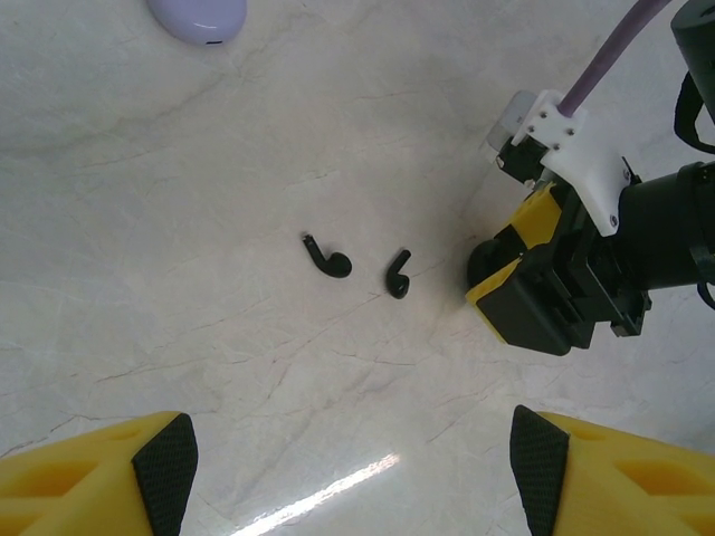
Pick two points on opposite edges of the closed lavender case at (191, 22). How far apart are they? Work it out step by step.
True size ≈ 4.2 cm
Endpoints: (159, 22), (242, 22)
Size in the image = 242 - 159 = 83 px
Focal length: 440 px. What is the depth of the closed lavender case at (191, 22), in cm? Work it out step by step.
Depth = focal length * true size / size in the image = 440 * 4.2 / 83 = 22.3 cm
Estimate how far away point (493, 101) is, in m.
0.35
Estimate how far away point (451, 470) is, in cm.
28.4
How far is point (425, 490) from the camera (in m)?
0.27
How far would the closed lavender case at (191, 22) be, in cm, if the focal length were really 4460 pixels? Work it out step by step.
Depth = focal length * true size / size in the image = 4460 * 4.2 / 83 = 225.7 cm
